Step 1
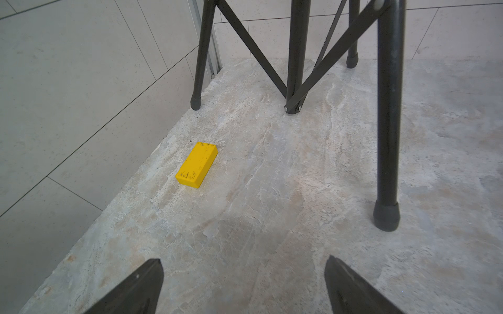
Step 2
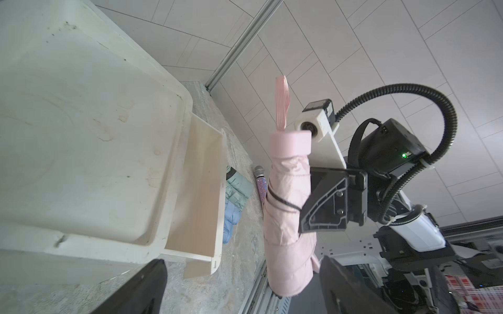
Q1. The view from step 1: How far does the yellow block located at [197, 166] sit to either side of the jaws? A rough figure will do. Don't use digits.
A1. sixty millimetres to the left

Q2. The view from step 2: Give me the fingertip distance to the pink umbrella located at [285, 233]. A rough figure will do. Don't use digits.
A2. eighty-five millimetres

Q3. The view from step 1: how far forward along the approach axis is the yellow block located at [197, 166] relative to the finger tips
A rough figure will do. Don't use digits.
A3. one hundred thirty-eight millimetres

